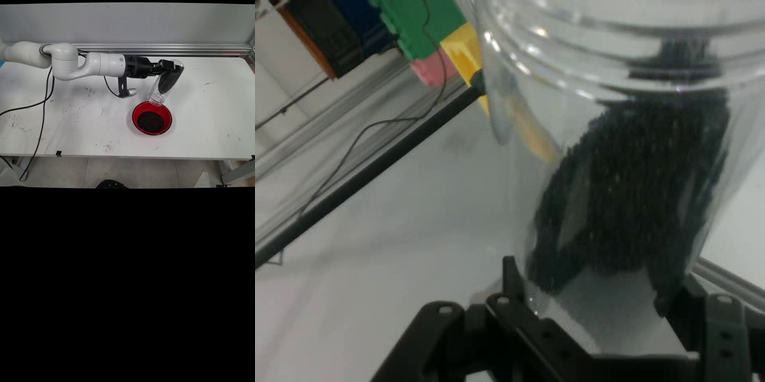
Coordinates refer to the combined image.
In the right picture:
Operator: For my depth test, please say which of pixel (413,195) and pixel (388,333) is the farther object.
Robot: pixel (413,195)
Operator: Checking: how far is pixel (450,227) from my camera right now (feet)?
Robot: 4.5
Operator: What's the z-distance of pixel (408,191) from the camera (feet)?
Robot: 5.4
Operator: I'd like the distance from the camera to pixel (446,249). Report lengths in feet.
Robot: 4.2
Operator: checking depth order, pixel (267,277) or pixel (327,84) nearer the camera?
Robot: pixel (267,277)
